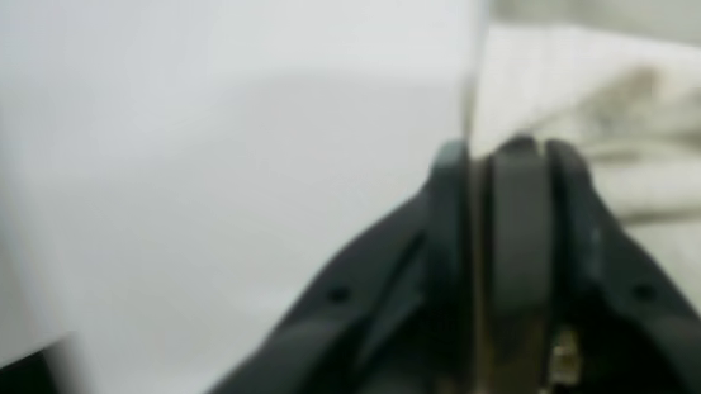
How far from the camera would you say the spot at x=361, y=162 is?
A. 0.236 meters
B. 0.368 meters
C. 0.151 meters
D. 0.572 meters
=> A
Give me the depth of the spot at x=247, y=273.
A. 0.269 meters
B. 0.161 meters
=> A
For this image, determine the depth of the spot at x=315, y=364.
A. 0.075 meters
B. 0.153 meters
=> A
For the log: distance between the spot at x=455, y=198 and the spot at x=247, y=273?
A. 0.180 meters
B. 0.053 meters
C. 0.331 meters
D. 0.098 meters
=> A
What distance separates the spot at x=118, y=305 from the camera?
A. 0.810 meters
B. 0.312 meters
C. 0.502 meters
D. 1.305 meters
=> B
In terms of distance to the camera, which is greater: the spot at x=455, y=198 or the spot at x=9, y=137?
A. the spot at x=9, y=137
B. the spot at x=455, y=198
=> A
